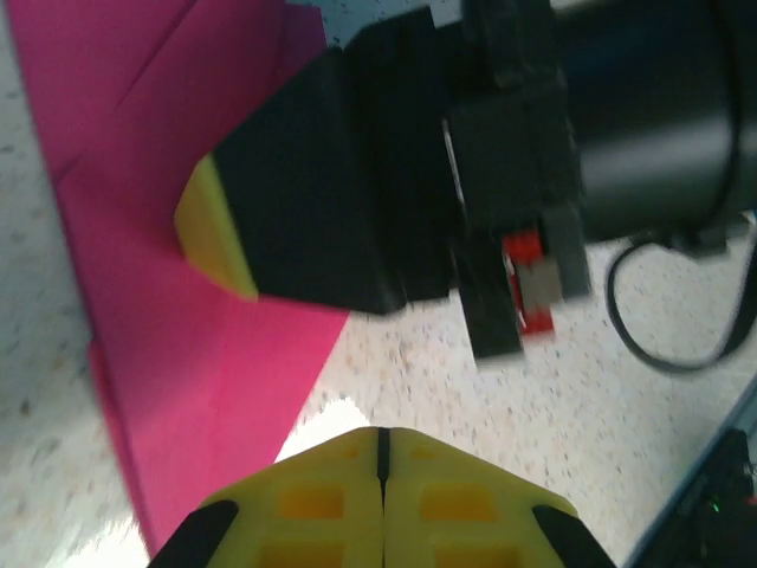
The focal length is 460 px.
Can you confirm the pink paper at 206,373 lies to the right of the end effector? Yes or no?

no

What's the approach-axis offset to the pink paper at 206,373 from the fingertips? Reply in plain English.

4.5 centimetres from the fingertips.

